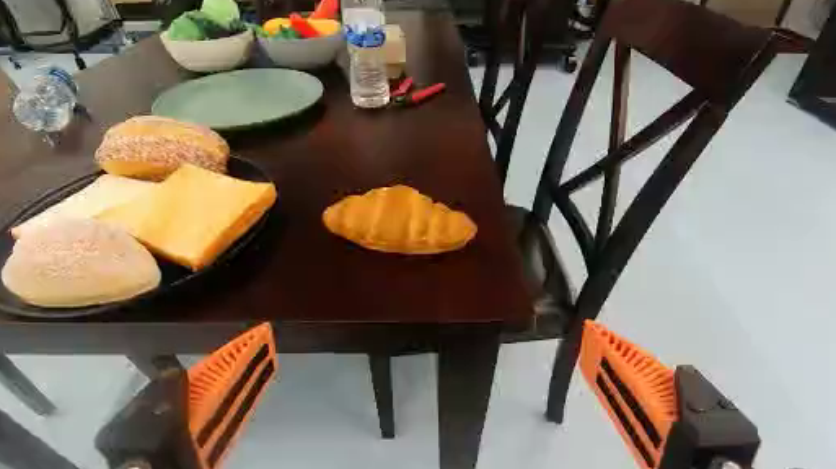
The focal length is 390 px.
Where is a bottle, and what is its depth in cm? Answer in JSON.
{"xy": [359, 4], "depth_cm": 52.9}
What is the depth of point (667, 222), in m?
1.532
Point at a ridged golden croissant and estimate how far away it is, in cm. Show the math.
Position in the image: (396, 219)
Opposite edges: (323, 219), (471, 219)
Size in pixels = 471 - 323 = 148 px
Actual size: about 13.7 cm
Distance = focal length * actual size / size in pixels = 390 * 13.7 / 148 = 36.1 cm
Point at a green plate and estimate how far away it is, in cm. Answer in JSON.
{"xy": [255, 96], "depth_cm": 65.0}
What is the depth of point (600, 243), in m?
0.679
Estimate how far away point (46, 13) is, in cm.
218.7
